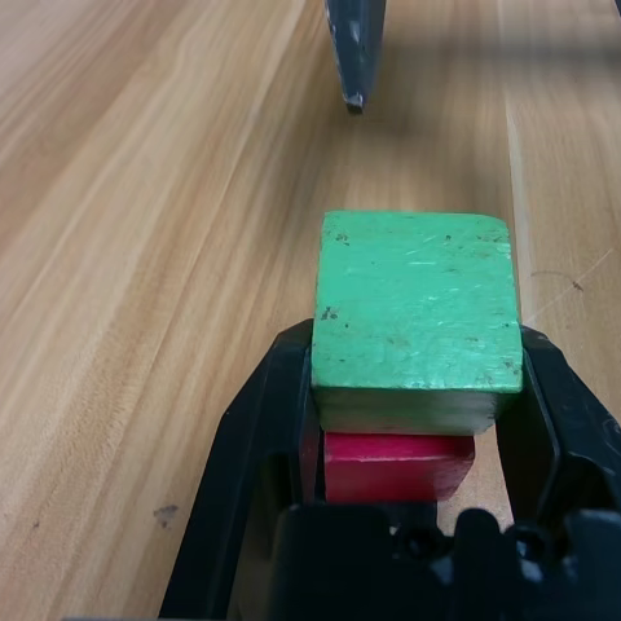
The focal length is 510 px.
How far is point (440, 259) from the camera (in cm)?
10.1
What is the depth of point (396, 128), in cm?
27.8
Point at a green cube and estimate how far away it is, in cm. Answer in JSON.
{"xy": [418, 355], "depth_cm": 9.1}
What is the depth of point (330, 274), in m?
0.099
